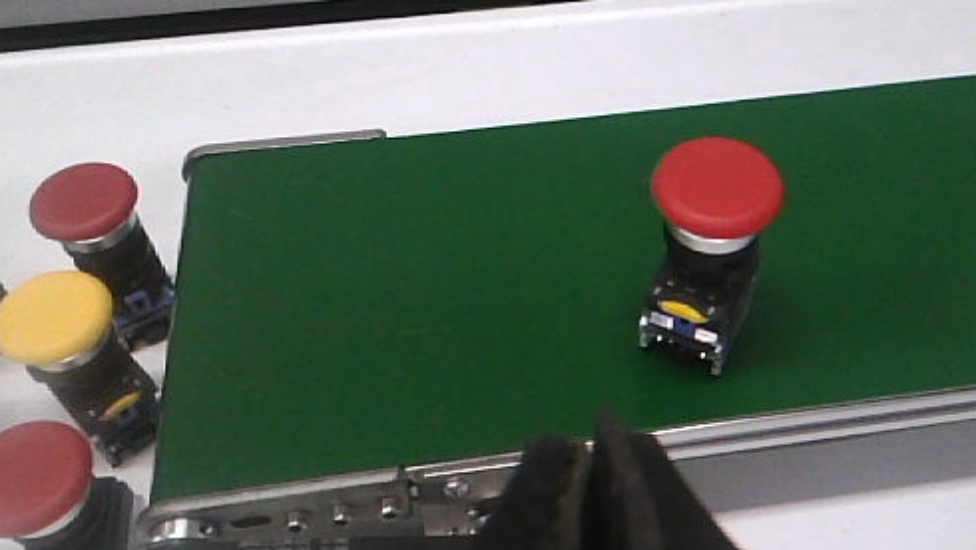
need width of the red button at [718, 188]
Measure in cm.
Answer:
3.8 cm
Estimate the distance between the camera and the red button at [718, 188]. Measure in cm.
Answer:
28.1 cm
